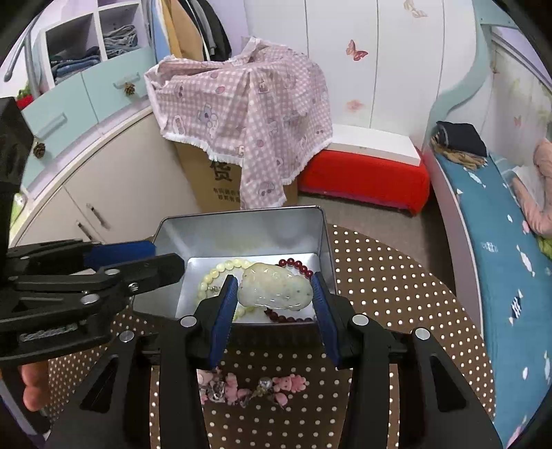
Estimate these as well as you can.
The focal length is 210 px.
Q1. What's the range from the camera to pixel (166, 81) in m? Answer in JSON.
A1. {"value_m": 0.632}

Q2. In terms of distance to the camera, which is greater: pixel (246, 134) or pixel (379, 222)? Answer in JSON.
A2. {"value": "pixel (379, 222)"}

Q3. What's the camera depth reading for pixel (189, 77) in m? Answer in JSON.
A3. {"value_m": 0.568}

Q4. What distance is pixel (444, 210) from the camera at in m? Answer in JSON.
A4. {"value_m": 0.762}

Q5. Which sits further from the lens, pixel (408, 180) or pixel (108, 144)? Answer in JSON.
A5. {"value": "pixel (408, 180)"}

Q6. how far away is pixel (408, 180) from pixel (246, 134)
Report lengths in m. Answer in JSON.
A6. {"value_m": 0.890}

